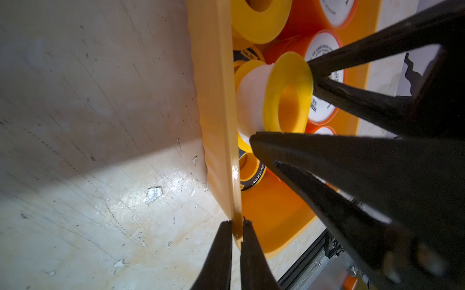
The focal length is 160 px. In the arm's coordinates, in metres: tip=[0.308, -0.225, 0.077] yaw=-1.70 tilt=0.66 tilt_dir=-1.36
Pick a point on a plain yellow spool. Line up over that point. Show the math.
Plain yellow spool: at (259, 18)
Going straight down, the gripper lands at: (192, 184)
Offset right in the picture ~ 0.028 m
Offset up in the picture ~ 0.112 m
Picture right, in the arm's axes = (cos(yaw), sin(yaw)) = (cos(-1.70), sin(-1.70)) = (-0.129, -0.992)
Picture up, in the arm's axes = (-sin(yaw), cos(yaw)) = (0.992, -0.129)
Move = offset right * picture right + offset up * picture up = 0.028 * (-0.129, -0.992) + 0.112 * (0.992, -0.129) = (0.107, -0.042) m
Goal = tip + move = (0.308, -0.225) + (0.107, -0.042) = (0.415, -0.267) m
Length of the move = sqrt(0.107**2 + (-0.042)**2) = 0.115 m
Lined up to begin with (within 0.02 m)? 0.115 >= 0.02, so no
